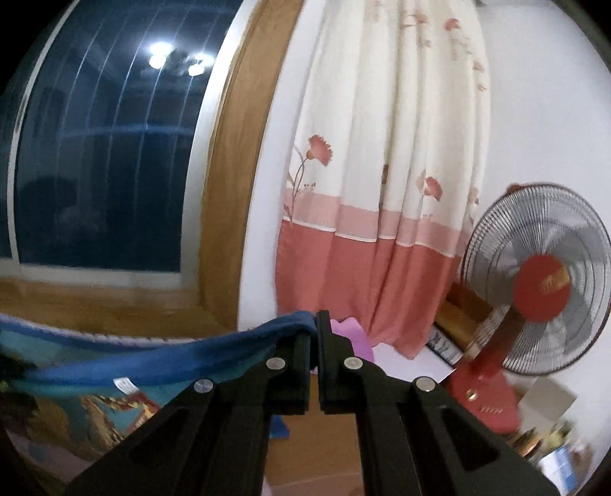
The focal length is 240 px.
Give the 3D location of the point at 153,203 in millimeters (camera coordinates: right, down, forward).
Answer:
(-377, -138, 487)

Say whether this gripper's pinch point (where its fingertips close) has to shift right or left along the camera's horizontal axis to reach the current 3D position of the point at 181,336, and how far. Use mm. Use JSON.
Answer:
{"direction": "left", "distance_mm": 315}

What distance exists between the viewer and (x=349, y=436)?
1.261 ft

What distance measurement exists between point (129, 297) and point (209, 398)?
1.964 feet

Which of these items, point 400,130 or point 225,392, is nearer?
point 225,392

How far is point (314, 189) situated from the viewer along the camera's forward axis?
468 mm

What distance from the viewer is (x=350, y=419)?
1.397 feet

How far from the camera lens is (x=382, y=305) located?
617 millimetres

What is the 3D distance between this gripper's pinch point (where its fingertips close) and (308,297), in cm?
40.8

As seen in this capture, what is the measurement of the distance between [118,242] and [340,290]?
0.592m

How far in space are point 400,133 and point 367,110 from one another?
0.103m

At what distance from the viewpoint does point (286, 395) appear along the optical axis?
0.234 ft

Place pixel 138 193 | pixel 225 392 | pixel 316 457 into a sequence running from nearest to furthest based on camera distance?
pixel 225 392 → pixel 316 457 → pixel 138 193

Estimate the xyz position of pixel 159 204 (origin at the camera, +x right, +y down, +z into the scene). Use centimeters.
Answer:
(-36.3, -13.5, 49.6)

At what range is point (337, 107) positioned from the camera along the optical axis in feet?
1.387

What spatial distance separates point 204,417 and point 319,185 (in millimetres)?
462

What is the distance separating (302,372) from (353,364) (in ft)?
0.063

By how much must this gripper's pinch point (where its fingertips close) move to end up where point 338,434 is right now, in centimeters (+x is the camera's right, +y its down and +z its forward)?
(6.7, 32.7, 25.4)

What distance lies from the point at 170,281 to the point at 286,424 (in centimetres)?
46.2

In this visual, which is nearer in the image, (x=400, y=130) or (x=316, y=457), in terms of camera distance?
(x=316, y=457)

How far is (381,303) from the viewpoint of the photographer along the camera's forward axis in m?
0.617

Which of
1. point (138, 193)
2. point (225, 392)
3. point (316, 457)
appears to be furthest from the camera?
point (138, 193)

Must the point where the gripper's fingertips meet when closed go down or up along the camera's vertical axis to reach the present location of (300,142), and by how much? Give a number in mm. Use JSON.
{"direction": "up", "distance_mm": 277}

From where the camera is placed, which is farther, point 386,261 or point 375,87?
point 386,261

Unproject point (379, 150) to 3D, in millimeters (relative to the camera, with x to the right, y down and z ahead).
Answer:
(168, -247, 475)

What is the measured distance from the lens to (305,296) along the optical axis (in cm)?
52.9

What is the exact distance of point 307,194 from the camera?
0.473m
